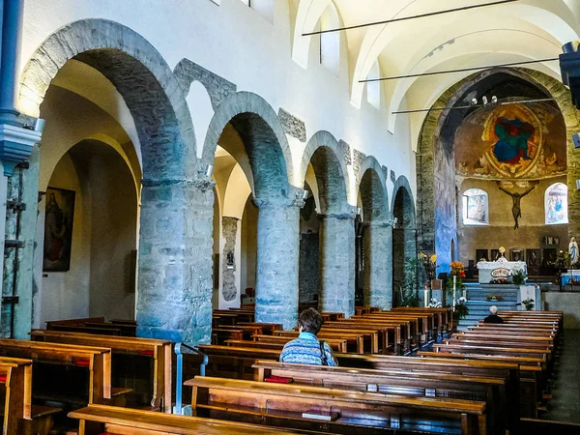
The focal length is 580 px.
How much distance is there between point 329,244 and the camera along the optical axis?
1454 centimetres

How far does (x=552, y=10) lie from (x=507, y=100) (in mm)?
13311

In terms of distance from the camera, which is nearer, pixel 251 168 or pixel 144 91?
pixel 144 91

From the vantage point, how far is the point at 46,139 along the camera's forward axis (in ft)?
34.3

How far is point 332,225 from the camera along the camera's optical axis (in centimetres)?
1460

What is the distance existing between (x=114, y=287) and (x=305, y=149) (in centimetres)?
577

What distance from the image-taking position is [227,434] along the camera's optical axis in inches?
112

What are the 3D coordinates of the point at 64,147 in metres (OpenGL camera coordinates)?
(-4.18, 1.30, -10.79)

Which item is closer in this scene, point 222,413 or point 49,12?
point 222,413

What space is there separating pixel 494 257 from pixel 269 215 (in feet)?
67.8

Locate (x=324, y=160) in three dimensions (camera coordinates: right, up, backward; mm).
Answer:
(839, 1383, -14234)

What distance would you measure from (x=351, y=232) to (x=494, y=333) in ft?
20.0

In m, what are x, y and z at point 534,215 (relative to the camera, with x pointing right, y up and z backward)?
(12.37, 0.12, -29.50)

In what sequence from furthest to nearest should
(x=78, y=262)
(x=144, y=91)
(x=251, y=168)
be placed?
(x=78, y=262) → (x=251, y=168) → (x=144, y=91)

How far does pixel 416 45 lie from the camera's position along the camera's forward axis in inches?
661

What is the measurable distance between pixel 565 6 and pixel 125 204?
11.5 meters

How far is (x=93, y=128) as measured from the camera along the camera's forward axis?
36.7ft

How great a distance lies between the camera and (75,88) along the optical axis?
9.03 m

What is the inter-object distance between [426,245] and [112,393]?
1768cm

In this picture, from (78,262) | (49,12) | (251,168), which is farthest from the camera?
(78,262)

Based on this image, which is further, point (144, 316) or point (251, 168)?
point (251, 168)

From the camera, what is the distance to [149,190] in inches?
326

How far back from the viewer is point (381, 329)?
950 centimetres
